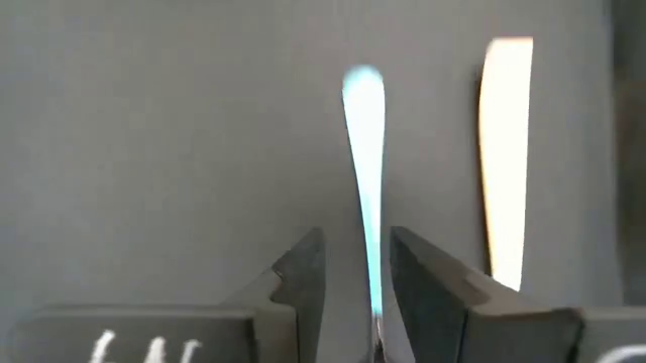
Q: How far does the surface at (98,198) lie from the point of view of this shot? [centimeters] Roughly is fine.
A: In camera coordinates, the surface at (98,198) has a depth of 18 centimeters.
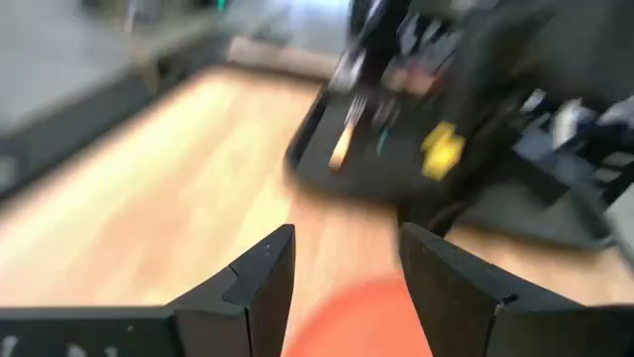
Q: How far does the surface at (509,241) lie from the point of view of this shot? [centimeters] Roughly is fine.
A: In camera coordinates, the surface at (509,241) has a depth of 40 centimeters.
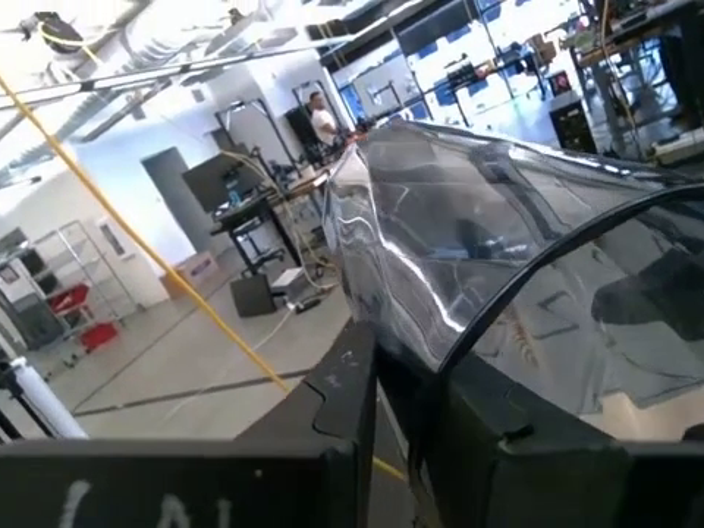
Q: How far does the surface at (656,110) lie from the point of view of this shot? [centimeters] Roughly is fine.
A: In camera coordinates, the surface at (656,110) has a depth of 337 centimeters.
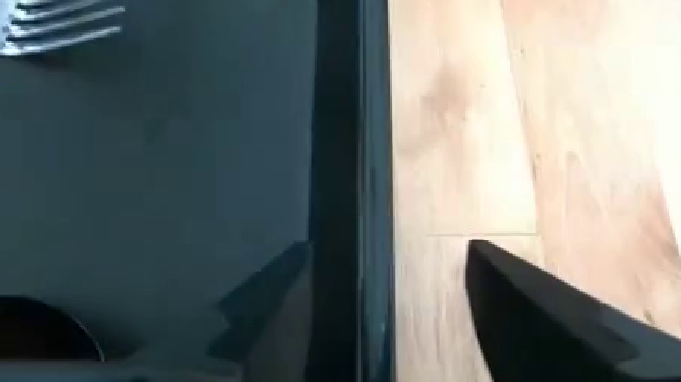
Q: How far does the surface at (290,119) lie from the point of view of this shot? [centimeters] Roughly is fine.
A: In camera coordinates, the surface at (290,119) has a depth of 16 centimeters.
